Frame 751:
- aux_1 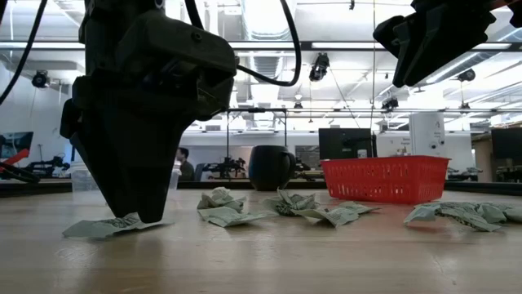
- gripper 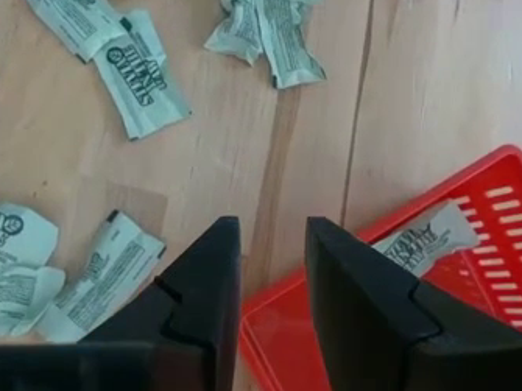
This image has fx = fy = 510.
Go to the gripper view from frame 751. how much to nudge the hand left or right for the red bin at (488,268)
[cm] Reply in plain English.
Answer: It comes to 11.9 centimetres to the right.
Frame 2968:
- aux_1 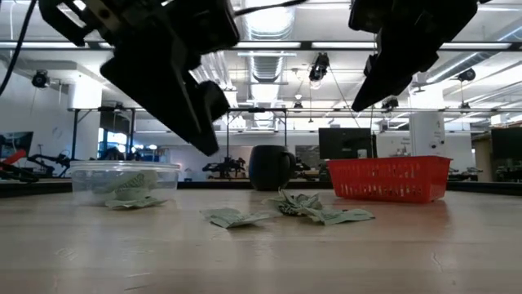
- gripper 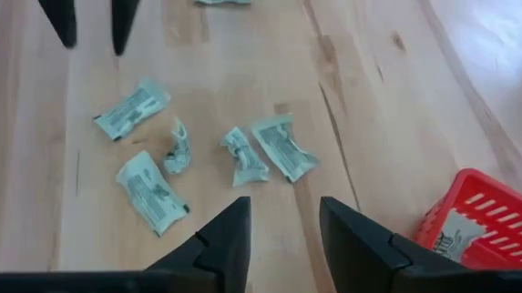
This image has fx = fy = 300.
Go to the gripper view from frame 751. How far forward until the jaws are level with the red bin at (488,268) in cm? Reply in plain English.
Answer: The red bin at (488,268) is 12.8 centimetres ahead.
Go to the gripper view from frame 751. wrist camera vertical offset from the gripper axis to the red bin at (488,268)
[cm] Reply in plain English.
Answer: Estimate: 8.9 centimetres down.
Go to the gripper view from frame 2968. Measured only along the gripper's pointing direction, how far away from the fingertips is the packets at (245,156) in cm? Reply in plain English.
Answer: About 11.4 centimetres along the axis.
